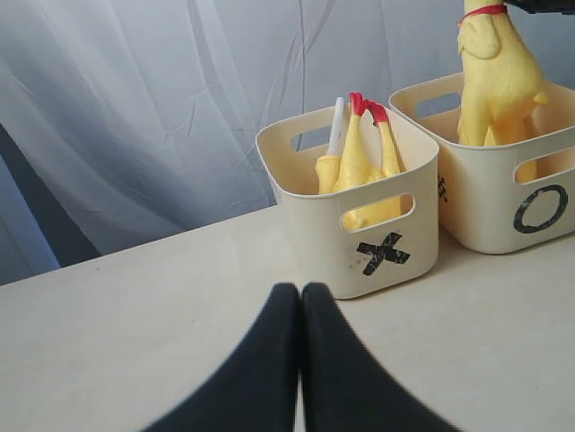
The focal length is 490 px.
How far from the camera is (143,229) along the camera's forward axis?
105.1 centimetres

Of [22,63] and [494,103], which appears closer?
[494,103]

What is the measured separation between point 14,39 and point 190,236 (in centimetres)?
41.5

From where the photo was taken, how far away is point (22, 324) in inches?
25.40

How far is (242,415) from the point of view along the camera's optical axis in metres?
0.067

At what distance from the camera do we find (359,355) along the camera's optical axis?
8.6 centimetres

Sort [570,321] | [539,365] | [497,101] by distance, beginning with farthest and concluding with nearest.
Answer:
[497,101], [570,321], [539,365]

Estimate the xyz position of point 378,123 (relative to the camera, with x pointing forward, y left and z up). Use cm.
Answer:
(62.9, -11.9, 12.1)

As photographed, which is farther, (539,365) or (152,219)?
(152,219)

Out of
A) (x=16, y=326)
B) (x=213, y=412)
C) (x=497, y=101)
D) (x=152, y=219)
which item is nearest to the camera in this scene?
(x=213, y=412)

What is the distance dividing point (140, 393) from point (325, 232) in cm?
24.3

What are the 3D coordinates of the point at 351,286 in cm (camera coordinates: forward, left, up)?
(53.6, -7.0, -7.7)

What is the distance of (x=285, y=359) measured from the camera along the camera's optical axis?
85 millimetres

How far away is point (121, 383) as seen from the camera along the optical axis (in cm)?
51.9

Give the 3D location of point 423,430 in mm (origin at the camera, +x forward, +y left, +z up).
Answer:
(63, -17, -27)

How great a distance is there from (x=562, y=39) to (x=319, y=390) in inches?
39.82

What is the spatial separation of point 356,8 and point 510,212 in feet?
1.451

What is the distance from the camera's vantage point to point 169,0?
0.734 metres

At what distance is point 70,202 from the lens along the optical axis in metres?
1.001

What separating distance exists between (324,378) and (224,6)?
76.1 cm

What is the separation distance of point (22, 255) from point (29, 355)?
22.04 inches

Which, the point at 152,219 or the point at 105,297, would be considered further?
the point at 152,219

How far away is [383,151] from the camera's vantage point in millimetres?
612
